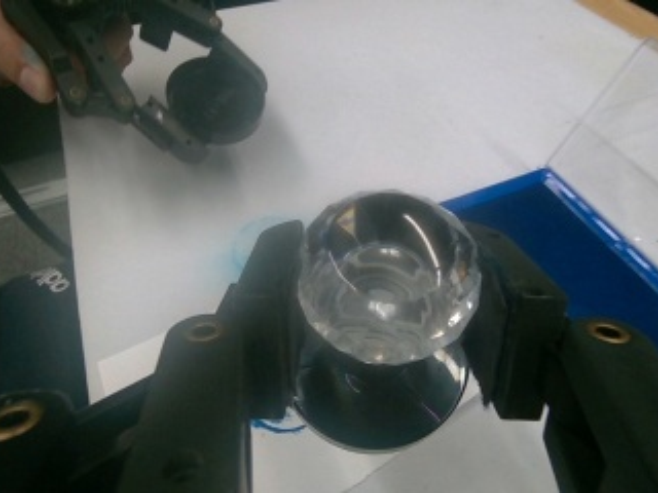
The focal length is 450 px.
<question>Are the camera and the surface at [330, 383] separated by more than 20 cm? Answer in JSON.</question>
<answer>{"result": false}</answer>
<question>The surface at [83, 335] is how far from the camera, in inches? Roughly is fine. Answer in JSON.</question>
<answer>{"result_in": 9}</answer>
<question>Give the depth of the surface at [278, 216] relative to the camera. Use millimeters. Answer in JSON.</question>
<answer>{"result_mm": 271}</answer>
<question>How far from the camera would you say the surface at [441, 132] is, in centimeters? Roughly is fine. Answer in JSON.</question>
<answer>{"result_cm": 32}</answer>
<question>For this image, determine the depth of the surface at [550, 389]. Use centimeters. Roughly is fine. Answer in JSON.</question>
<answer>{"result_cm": 7}</answer>
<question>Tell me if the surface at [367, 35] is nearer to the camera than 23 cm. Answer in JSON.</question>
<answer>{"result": false}</answer>
